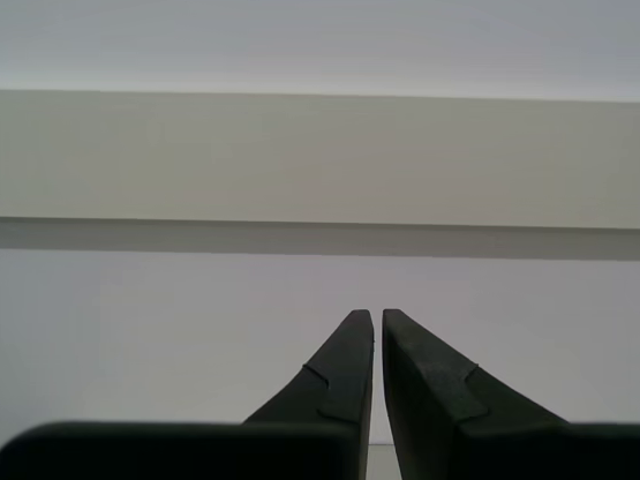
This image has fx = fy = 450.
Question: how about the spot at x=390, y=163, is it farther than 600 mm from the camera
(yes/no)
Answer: No

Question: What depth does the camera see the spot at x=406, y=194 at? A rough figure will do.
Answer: 46 cm

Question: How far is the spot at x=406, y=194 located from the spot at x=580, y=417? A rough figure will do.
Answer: 40 cm

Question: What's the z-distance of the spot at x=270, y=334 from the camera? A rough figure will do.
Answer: 55 cm

